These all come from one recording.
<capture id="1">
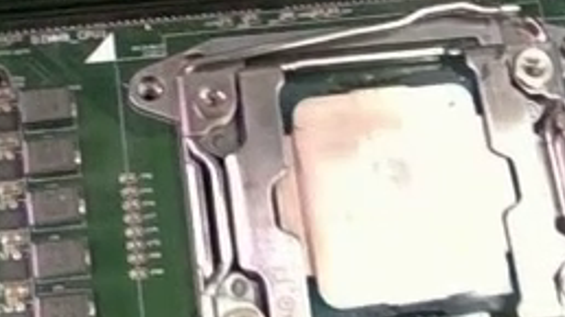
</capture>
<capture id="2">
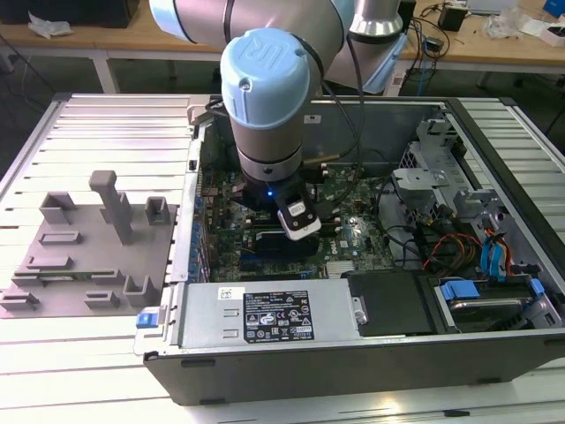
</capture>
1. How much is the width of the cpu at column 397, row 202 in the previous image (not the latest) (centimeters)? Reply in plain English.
Maybe 4.5 cm.
